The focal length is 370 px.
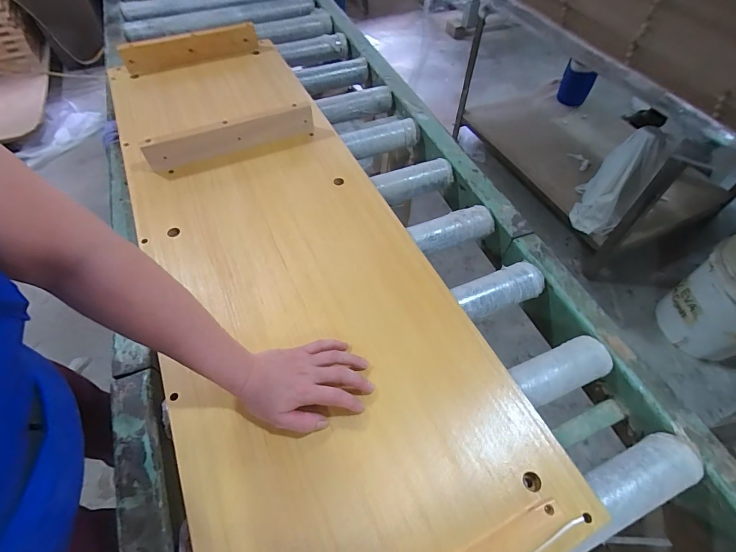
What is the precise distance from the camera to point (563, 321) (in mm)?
583

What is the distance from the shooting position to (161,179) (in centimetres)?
66.1

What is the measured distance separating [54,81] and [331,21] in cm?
176.9

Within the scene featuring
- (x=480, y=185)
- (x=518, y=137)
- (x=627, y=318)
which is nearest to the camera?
(x=480, y=185)

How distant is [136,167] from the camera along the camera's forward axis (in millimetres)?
677

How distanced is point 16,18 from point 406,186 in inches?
87.05

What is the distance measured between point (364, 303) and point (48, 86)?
7.631 ft

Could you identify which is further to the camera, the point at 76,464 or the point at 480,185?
the point at 480,185

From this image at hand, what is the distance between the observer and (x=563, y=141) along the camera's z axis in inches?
66.68

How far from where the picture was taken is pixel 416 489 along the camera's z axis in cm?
40.2

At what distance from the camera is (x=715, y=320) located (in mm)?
1154

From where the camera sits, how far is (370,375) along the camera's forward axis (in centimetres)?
47.1

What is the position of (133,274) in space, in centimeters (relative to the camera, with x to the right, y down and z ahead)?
(-19.8, -0.1, 31.1)

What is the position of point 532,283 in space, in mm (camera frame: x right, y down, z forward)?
(268, 12, 601)

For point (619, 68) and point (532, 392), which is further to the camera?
point (619, 68)

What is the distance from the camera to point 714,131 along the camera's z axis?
35.28 inches

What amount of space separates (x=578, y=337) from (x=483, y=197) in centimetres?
30.3

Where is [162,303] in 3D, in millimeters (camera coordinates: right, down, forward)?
(-186, 25, 333)

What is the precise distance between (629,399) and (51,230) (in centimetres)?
67.2

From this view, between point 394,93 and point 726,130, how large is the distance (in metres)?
0.82

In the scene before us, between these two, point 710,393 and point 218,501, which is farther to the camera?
point 710,393

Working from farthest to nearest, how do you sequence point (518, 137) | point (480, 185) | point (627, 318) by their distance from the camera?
1. point (518, 137)
2. point (627, 318)
3. point (480, 185)

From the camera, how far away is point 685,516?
1.615 feet
